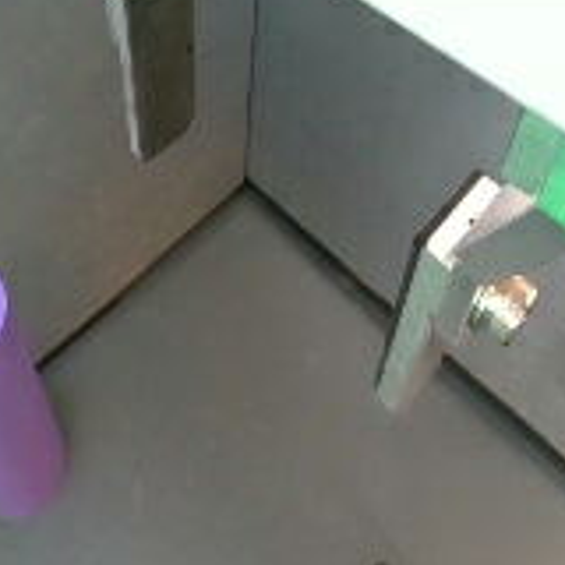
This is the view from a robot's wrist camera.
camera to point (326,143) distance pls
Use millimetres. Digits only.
389
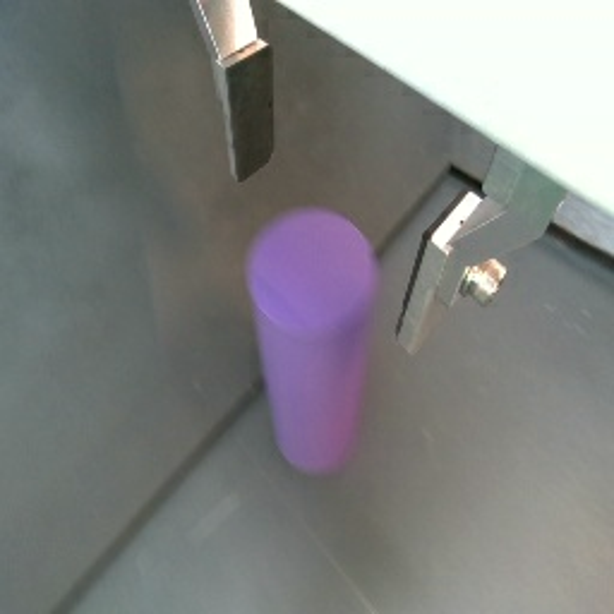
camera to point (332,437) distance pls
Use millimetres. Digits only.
187
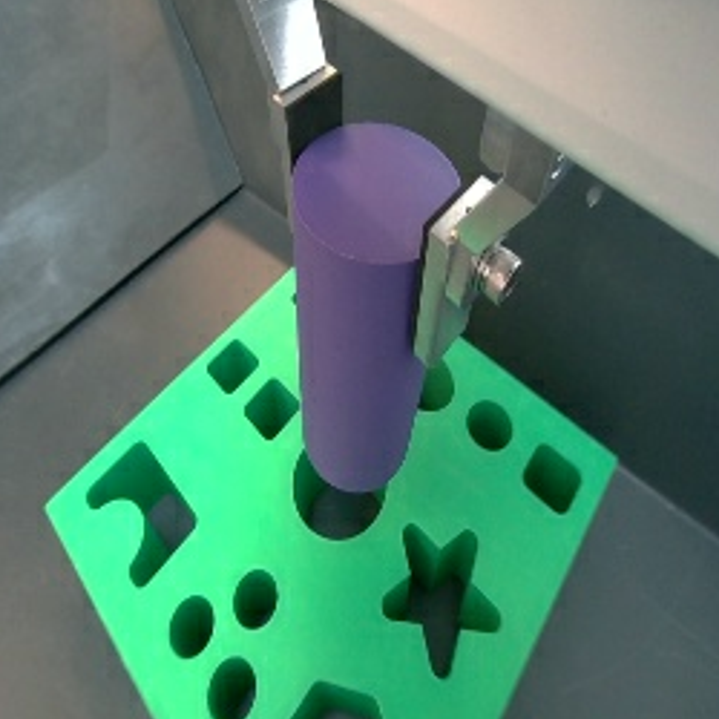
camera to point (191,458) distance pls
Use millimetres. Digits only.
260
